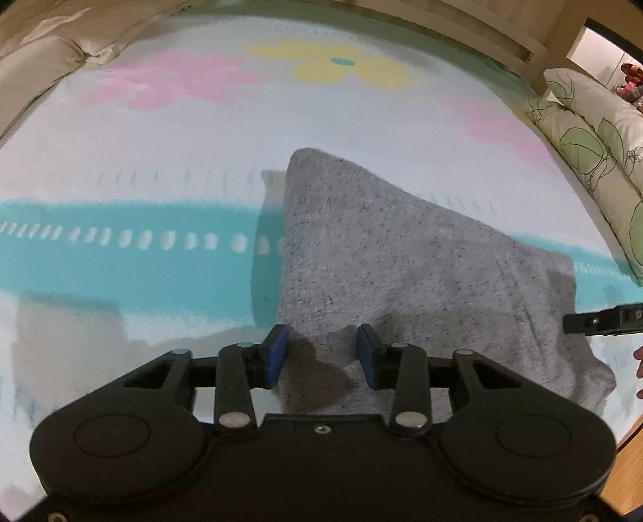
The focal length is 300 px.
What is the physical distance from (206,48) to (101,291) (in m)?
0.482

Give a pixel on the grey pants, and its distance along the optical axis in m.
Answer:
(401, 261), 0.198 m

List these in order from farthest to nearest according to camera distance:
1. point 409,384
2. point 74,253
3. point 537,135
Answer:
point 537,135
point 74,253
point 409,384

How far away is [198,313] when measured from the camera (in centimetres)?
15.7

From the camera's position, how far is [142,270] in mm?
160

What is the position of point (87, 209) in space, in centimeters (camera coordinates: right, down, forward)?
(-18.7, -4.4, 17.5)

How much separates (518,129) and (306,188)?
624 mm

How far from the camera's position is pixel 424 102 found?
0.451 metres

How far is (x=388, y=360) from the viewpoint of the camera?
4.07 inches

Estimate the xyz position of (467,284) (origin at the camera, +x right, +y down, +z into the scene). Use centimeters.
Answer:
(10.0, 1.4, 20.6)

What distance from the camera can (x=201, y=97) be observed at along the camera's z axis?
11.66 inches

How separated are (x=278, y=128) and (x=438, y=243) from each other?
19.7 cm

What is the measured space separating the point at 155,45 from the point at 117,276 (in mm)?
528

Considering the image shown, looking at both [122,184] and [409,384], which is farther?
[122,184]

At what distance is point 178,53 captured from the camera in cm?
37.4

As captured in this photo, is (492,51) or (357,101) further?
(492,51)

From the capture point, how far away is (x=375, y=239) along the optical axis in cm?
19.9

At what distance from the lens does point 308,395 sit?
144 millimetres
